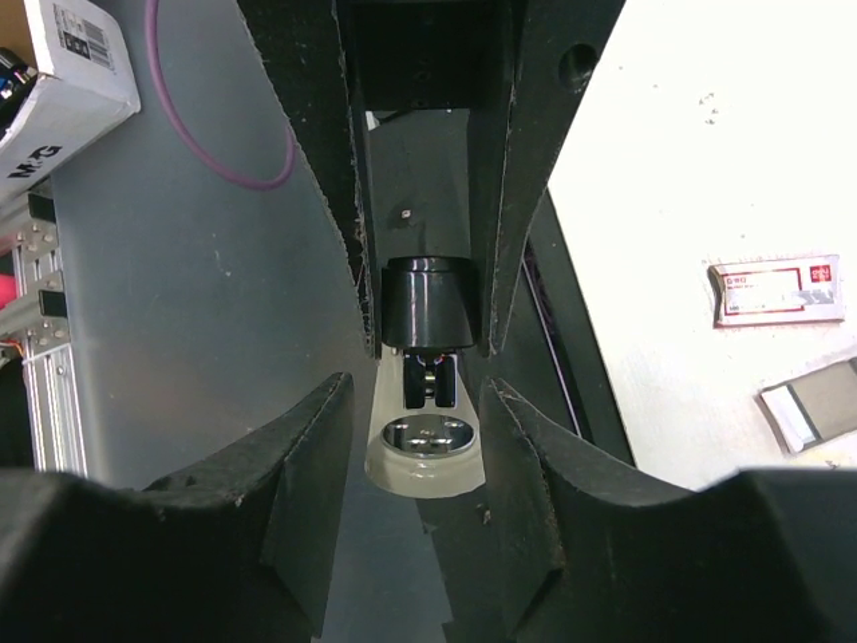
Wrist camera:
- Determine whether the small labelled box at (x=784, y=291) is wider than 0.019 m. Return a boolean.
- true
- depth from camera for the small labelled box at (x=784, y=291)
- about 0.316 m
